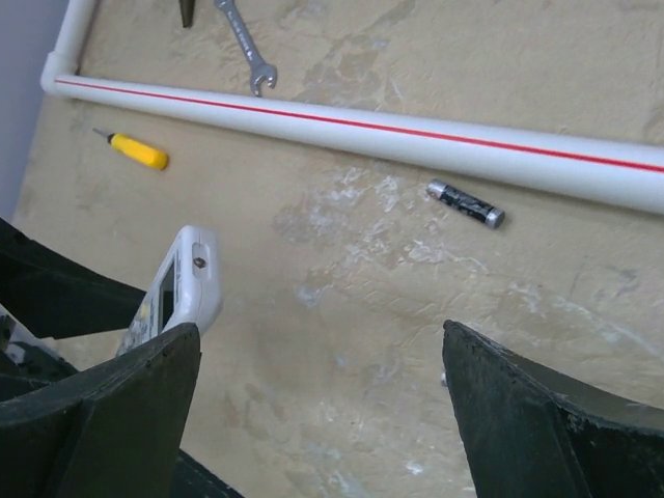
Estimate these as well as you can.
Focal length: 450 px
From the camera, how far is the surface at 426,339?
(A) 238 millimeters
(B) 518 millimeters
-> A
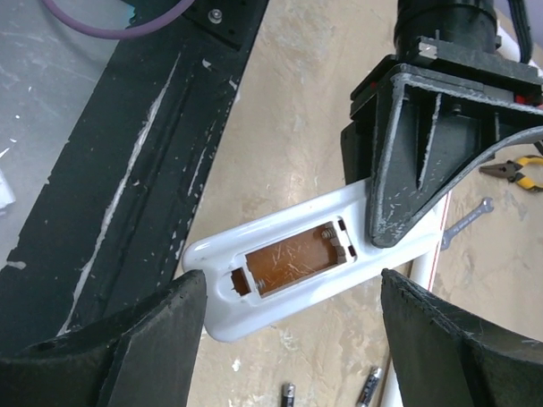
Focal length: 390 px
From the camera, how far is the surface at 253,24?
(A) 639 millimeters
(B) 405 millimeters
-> B
